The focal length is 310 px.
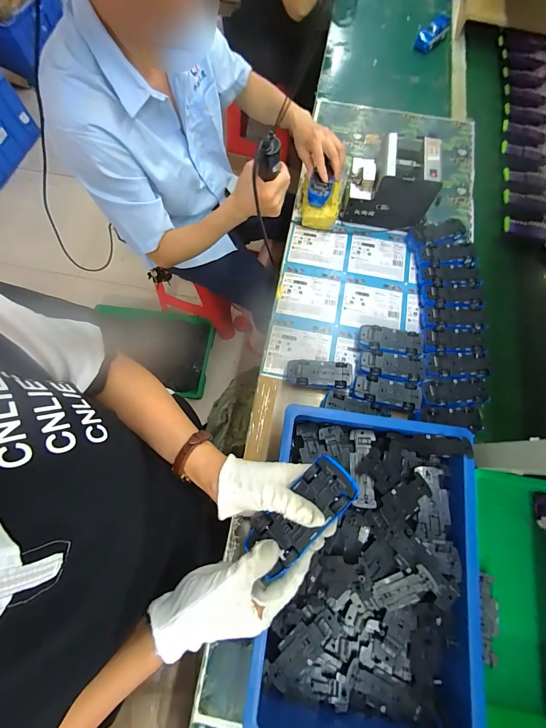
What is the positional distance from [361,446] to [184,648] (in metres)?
0.364

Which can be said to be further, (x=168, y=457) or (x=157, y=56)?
(x=157, y=56)

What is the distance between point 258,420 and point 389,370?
28.1 centimetres

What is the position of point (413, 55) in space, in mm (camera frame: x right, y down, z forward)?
(455, -999, 993)

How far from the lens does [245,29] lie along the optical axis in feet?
4.361

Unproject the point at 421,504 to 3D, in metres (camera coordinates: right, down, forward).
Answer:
(0.239, 0.226, 0.492)

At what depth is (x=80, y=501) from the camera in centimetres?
31.4

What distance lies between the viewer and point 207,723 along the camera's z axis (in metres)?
0.482

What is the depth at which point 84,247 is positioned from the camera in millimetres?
1682

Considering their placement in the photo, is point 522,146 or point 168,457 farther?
point 522,146

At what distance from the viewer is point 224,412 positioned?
1.126m

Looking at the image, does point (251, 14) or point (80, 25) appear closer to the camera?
point (80, 25)

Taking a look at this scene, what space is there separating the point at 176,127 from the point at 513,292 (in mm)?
895

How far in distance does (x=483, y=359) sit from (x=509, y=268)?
33.3cm

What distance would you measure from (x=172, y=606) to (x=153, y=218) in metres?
0.674

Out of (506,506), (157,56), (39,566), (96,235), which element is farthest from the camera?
(96,235)

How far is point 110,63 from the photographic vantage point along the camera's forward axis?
0.500 metres

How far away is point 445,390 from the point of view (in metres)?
0.599

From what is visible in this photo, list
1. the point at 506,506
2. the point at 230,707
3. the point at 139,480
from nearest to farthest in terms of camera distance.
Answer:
the point at 139,480, the point at 230,707, the point at 506,506

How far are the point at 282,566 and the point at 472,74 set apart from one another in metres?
1.451

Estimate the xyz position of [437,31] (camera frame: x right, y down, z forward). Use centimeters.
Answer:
(51.0, -103.2, 95.3)

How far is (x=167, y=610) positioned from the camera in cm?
28.7

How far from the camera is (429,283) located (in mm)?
676
